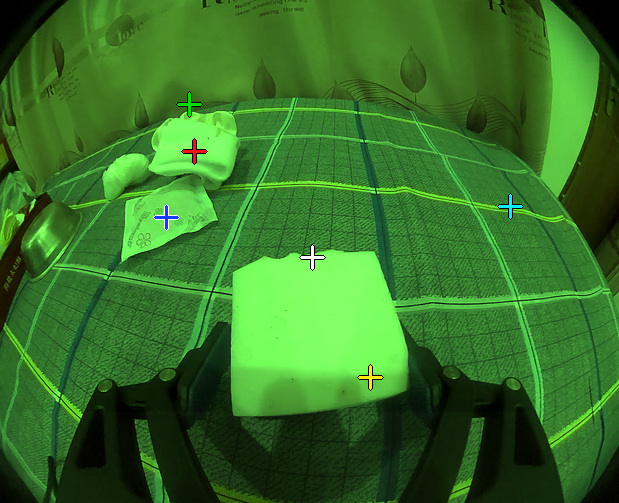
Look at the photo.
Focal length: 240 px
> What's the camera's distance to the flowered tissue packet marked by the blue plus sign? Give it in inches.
6.3 in.
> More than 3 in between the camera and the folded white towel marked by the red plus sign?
Yes.
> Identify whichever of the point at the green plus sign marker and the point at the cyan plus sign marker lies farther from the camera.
The point at the green plus sign marker.
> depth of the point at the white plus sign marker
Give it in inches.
4.4 in.
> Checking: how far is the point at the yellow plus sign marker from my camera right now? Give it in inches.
3.0 in.
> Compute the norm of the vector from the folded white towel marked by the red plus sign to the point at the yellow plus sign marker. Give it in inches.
8.1 in.
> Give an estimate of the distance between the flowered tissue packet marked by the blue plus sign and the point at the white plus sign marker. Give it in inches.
5.0 in.
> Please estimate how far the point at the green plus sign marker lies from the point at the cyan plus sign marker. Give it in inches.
21.2 in.
